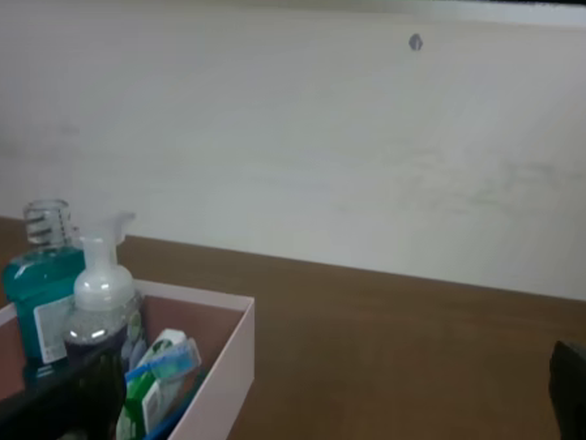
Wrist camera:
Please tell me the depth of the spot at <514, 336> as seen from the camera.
approximately 50.8 cm

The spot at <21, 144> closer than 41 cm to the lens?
no

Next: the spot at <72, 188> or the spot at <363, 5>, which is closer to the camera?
the spot at <363, 5>

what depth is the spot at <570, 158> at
approximately 54.0 cm

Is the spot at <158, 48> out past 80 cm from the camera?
no

